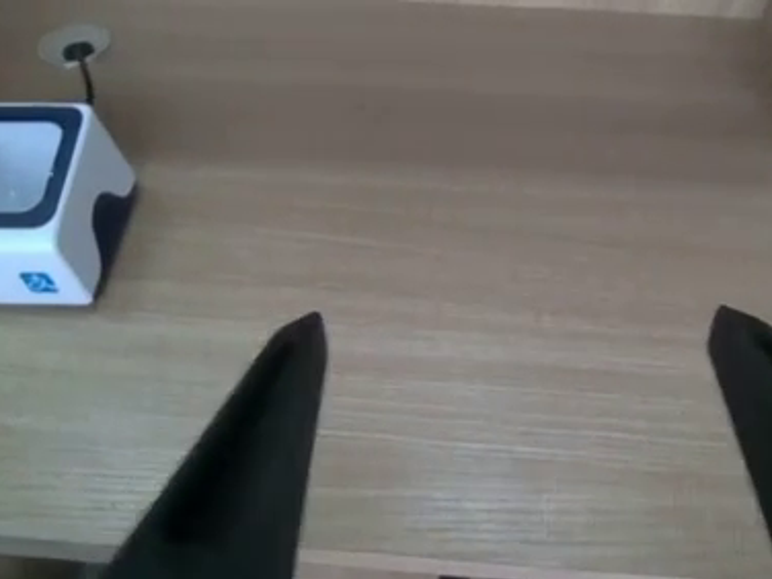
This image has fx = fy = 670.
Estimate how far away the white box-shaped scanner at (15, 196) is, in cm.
41.9
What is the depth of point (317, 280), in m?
0.439
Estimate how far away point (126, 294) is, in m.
0.431
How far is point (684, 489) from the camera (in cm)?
36.9
